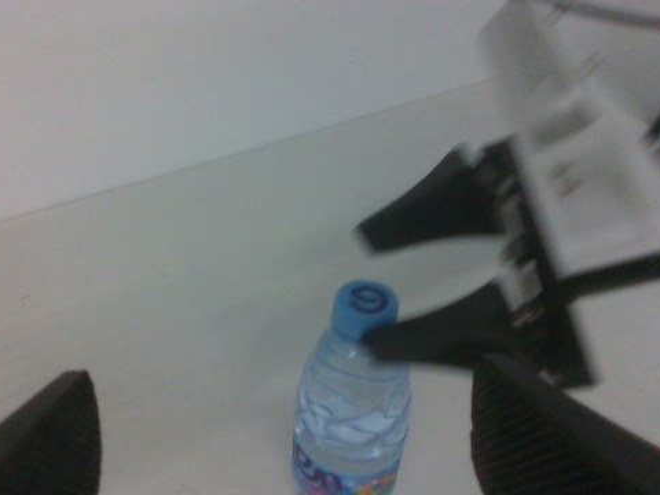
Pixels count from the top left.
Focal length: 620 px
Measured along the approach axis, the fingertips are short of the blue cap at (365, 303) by 17.0cm.
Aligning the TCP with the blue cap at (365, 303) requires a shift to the right.
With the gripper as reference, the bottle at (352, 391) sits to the right.
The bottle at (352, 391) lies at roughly 31.7cm from the camera.
